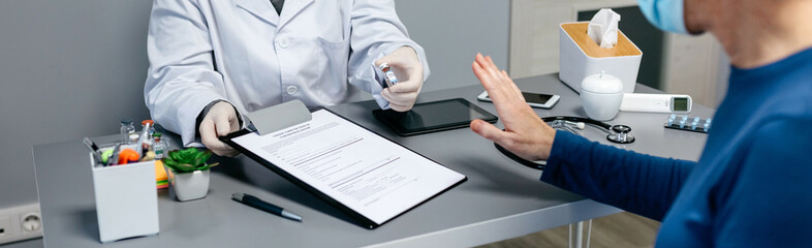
distance from camera to the white pen holder box located at (125, 199)? Give it in meters.
Answer: 1.24m
Quick check: width of the white pen holder box located at (125, 199)? Give it in meters.
Answer: 0.07m
Of the white pen holder box located at (125, 199) and the clipboard, name the bigger one.
Answer: the clipboard
How far from the white pen holder box located at (125, 199) is the smartphone located at (531, 99)? Give it in meters.
Answer: 0.77m
